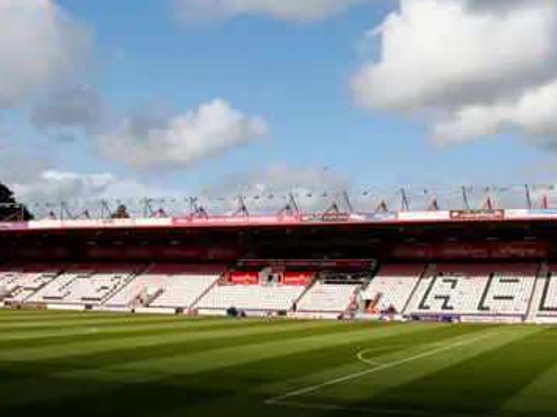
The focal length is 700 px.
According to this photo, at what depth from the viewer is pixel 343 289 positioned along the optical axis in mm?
54444

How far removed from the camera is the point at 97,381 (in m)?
17.9

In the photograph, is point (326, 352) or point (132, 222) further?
point (132, 222)

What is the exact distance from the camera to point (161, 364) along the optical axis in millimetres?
21272

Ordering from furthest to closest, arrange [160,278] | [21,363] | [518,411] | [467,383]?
[160,278] → [21,363] → [467,383] → [518,411]

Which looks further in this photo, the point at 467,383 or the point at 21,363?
the point at 21,363

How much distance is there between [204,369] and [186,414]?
6.55 m

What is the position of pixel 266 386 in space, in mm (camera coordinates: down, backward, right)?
(4296, -16947, -264)

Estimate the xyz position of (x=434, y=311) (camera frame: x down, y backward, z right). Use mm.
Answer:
(7253, -48207, 10919)

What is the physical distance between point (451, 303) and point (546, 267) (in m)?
8.86

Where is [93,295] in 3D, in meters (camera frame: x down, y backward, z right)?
(7.55, -61.79, -15.89)

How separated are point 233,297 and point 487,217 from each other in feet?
70.1

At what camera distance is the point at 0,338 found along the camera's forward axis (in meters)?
30.0

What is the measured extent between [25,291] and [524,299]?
4396cm

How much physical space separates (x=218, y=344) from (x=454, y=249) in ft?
109

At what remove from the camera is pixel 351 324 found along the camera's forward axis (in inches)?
1682

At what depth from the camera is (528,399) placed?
15088mm

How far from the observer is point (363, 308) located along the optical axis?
51.5 metres

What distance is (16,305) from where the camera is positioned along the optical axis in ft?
207

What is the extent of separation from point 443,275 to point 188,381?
128 feet

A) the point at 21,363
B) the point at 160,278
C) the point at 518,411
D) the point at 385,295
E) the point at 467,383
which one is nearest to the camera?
the point at 518,411

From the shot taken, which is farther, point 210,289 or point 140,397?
point 210,289

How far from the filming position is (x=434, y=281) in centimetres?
5282
